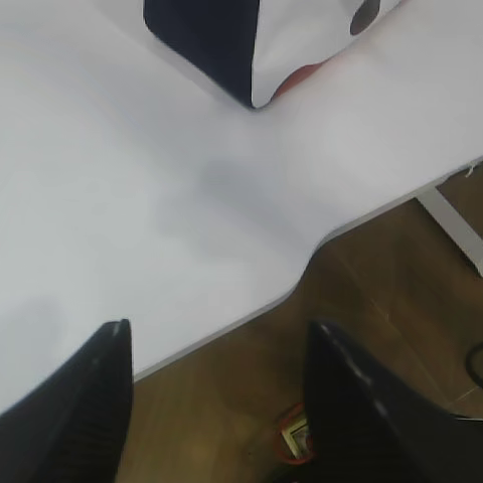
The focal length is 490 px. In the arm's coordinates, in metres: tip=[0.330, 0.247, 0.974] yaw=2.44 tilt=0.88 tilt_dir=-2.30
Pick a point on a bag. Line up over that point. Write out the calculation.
Bag: at (259, 47)
Spot straight below the gripper: (202, 448)
Error right in the picture ~ 0.033 m
Error up in the picture ~ 0.240 m
Picture right, in the arm's axes = (cos(yaw), sin(yaw)) = (cos(2.44), sin(2.44)) = (-0.764, 0.645)
Picture up, in the arm's axes = (-sin(yaw), cos(yaw)) = (-0.645, -0.764)
Move = error right * picture right + error up * picture up = 0.033 * (-0.764, 0.645) + 0.240 * (-0.645, -0.764) = (-0.180, -0.162) m
Target = tip + move = (0.330, 0.247) + (-0.180, -0.162) = (0.150, 0.085) m
Length of the move = sqrt((-0.180)**2 + (-0.162)**2) = 0.242 m
Lined up before the move (within 0.02 m)? 0.242 >= 0.02, so no
